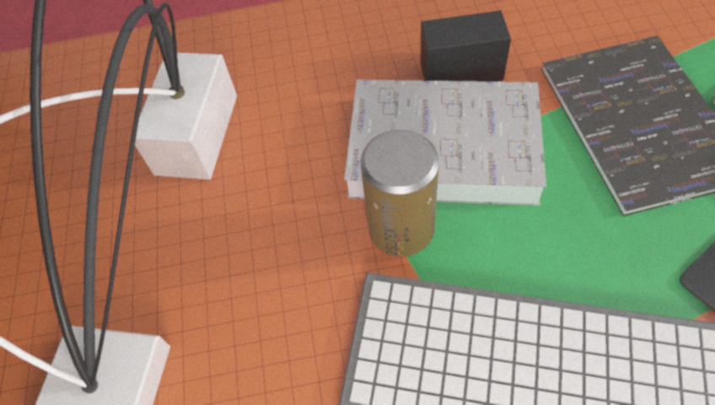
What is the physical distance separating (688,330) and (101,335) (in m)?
0.482

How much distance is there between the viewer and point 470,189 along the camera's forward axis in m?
0.603

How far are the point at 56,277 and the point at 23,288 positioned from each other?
157 mm

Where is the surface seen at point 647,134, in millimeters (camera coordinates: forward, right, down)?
(636, 303, -71)

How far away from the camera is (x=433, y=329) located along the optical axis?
540mm

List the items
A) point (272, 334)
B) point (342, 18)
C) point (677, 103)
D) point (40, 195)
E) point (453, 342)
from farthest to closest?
1. point (342, 18)
2. point (677, 103)
3. point (272, 334)
4. point (453, 342)
5. point (40, 195)

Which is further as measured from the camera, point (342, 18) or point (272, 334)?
point (342, 18)

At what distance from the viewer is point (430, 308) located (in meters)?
0.551

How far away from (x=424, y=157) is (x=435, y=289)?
0.129 metres

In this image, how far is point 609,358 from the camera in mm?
513

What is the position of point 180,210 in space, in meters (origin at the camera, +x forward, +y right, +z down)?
(0.644, -0.187, 0.008)

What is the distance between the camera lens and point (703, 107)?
2.127 feet

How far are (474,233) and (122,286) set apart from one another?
1.155 feet

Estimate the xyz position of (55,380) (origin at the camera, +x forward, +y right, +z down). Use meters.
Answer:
(0.523, -0.260, 0.153)

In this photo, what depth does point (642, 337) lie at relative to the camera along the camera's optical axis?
0.520 meters

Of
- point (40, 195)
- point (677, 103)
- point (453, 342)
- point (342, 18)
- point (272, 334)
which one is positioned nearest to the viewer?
point (40, 195)

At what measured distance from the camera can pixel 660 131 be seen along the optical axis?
2.089 feet

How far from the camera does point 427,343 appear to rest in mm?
534

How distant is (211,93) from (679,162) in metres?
0.486

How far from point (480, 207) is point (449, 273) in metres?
0.081

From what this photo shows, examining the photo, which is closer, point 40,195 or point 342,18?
point 40,195

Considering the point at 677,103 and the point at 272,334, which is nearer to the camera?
the point at 272,334

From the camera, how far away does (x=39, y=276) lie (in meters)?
0.616
